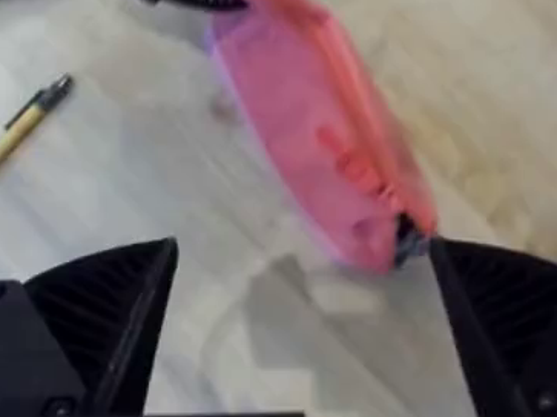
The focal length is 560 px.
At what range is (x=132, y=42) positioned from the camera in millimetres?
435

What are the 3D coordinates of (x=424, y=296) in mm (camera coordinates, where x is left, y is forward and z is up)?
(-105, 403, -64)

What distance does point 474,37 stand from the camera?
0.409 m

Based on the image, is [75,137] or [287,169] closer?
[287,169]

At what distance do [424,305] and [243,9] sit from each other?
0.239m

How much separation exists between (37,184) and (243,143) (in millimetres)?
162

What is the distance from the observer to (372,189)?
326 millimetres

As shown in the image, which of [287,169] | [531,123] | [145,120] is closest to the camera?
[287,169]

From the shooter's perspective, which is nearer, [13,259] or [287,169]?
[287,169]

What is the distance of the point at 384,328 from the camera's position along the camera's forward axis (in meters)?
0.405

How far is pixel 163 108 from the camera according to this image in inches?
16.92

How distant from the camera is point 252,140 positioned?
1.383ft

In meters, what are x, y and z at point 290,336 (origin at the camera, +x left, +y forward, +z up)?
(-0.009, 0.411, -0.094)

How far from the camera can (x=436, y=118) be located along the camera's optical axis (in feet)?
1.340

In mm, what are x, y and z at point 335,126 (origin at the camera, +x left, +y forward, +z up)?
(-34, 336, 49)

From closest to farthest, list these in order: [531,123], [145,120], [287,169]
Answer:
[287,169] → [531,123] → [145,120]

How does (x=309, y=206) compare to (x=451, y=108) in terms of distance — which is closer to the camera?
(x=309, y=206)

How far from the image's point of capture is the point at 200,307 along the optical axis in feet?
1.375

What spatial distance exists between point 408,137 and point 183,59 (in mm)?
180

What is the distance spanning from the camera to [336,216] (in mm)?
354

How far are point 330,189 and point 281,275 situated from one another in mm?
95

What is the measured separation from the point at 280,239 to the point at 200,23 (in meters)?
0.176

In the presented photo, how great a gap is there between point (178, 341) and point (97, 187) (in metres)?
0.131
